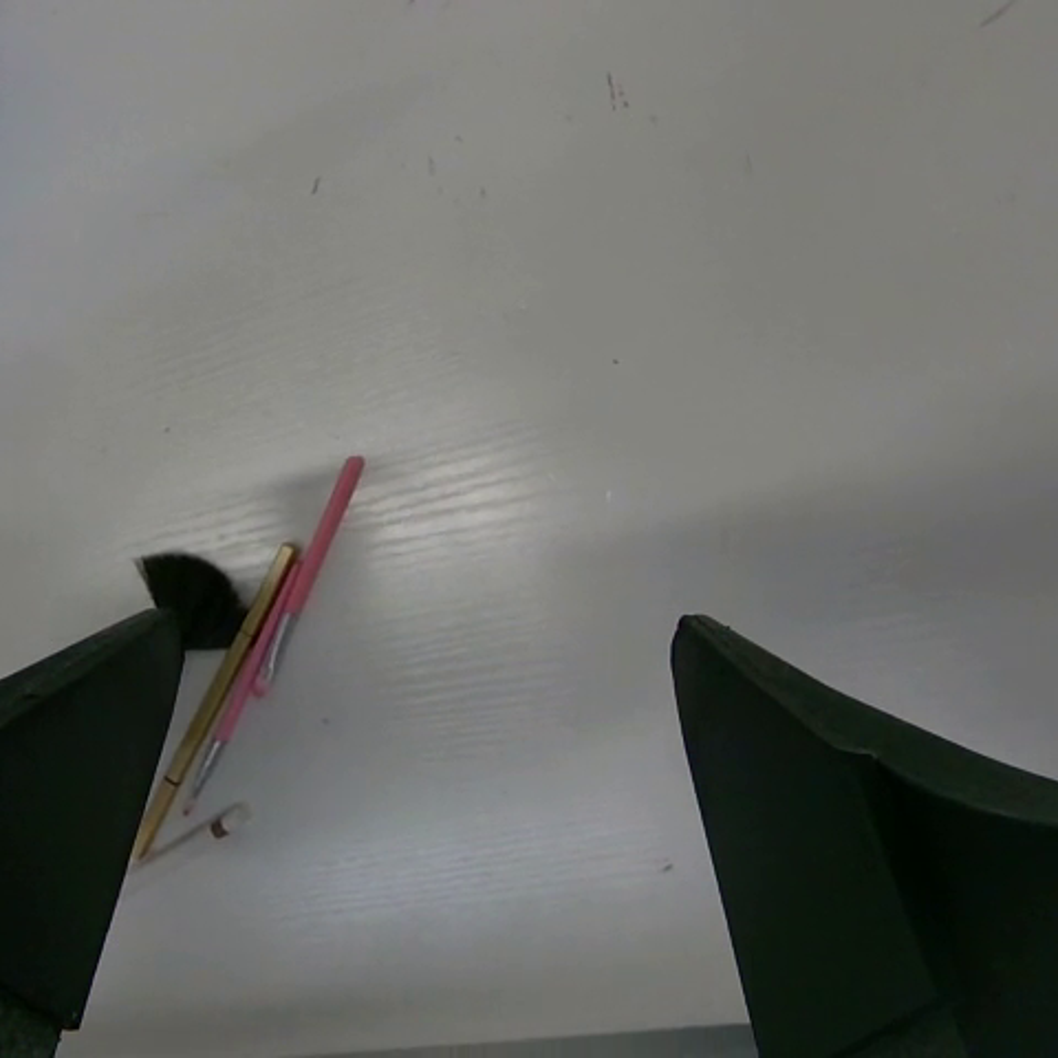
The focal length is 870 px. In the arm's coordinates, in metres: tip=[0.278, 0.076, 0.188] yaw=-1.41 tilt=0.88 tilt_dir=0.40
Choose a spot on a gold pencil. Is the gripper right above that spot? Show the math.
Gold pencil: pixel (219, 693)
Spot straight below the gripper: (576, 564)
Offset right in the image: about -0.145 m
Offset up in the image: about -0.055 m
Image right, in the arm's axes = (cos(yaw), sin(yaw)) = (cos(-1.41), sin(-1.41)) = (0.160, -0.987)
Image up, in the arm's axes = (-sin(yaw), cos(yaw)) = (0.987, 0.160)
Move = offset right * image right + offset up * image up = -0.145 * (0.160, -0.987) + (-0.055) * (0.987, 0.160) = (-0.077, 0.134) m
New position = tip + move = (0.278, 0.076) + (-0.077, 0.134) = (0.201, 0.210) m
Distance to move = sqrt((-0.077)^2 + 0.134^2) = 0.155 m
Lined up (within 0.02 m)? 0.155 >= 0.02, so no
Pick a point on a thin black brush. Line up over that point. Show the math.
Thin black brush: pixel (188, 585)
Spot straight below the gripper: (576, 564)
Offset right in the image: about -0.158 m
Offset up in the image: about -0.010 m
Image right, in the arm's axes = (cos(yaw), sin(yaw)) = (cos(-1.41), sin(-1.41)) = (0.160, -0.987)
Image up, in the arm's axes = (-sin(yaw), cos(yaw)) = (0.987, 0.160)
Move = offset right * image right + offset up * image up = -0.158 * (0.160, -0.987) + (-0.010) * (0.987, 0.160) = (-0.035, 0.154) m
New position = tip + move = (0.278, 0.076) + (-0.035, 0.154) = (0.243, 0.230) m
Distance to move = sqrt((-0.035)^2 + 0.154^2) = 0.158 m
Lined up to begin with (within 0.02 m)? 0.158 >= 0.02, so no
